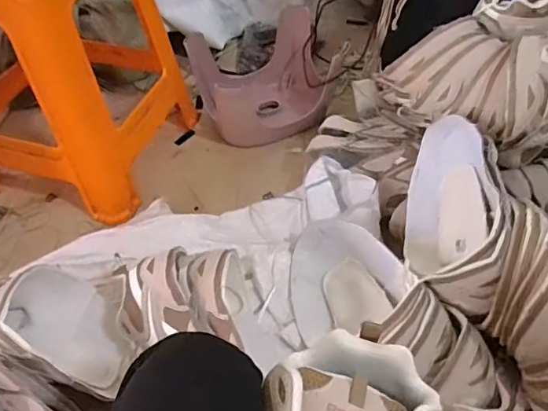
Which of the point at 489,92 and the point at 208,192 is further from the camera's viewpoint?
the point at 208,192

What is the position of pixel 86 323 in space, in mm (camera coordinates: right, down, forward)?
(-259, 163, 682)

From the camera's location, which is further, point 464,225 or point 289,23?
point 289,23

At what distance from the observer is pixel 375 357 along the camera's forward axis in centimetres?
39.3

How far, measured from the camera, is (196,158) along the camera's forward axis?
3.559 feet

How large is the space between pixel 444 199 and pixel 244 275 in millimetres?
330

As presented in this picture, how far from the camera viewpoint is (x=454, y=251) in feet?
2.32

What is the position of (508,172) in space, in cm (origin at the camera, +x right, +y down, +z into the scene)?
(37.0, -5.2, 78.2)

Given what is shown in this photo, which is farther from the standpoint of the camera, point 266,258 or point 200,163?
point 200,163

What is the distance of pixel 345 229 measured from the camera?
2.638ft

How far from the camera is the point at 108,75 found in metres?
1.21

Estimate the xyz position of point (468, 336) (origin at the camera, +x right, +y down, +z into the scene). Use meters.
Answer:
(0.245, 0.165, 0.626)

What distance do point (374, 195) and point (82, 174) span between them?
0.53 meters

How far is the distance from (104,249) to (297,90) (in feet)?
2.11

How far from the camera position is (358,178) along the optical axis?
0.91 m

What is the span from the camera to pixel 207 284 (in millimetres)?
615

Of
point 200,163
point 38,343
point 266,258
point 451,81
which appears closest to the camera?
point 38,343

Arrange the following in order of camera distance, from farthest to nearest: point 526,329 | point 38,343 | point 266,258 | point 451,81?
point 266,258 > point 451,81 > point 38,343 > point 526,329

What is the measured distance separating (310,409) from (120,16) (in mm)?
1113

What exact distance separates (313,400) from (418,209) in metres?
0.50

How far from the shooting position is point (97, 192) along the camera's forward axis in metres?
0.93

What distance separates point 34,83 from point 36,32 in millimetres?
78

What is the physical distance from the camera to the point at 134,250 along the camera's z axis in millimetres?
796
